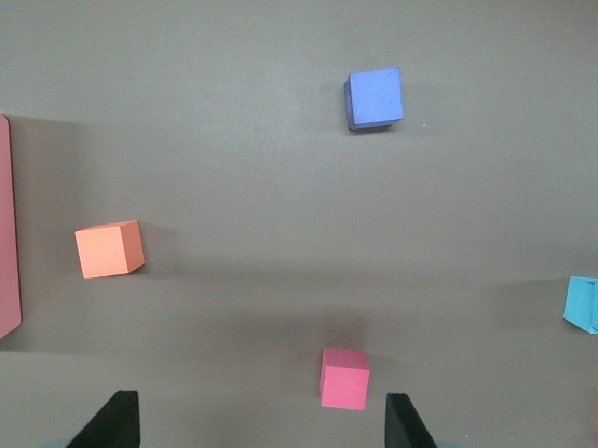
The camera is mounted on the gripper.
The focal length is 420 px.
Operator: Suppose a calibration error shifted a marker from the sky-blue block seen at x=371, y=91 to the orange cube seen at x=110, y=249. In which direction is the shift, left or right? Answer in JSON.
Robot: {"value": "left"}
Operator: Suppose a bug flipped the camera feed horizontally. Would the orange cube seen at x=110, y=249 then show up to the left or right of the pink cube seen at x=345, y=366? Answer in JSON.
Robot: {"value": "right"}
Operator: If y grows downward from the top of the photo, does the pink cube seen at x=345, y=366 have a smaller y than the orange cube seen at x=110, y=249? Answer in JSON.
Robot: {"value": "no"}
